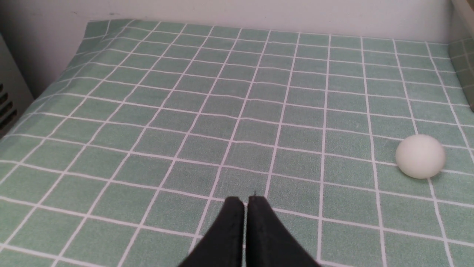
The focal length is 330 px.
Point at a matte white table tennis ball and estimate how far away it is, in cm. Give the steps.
Location: (420, 156)
Opposite edges: (420, 134), (420, 178)
Apparent size = 178 - 134 = 44 px
Physical size ≈ 3.7 cm
Depth = focal length * physical size / apparent size = 330 * 3.7 / 44 = 27.8 cm
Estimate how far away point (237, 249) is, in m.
0.082
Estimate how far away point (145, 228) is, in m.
0.260
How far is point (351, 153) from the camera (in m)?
0.319
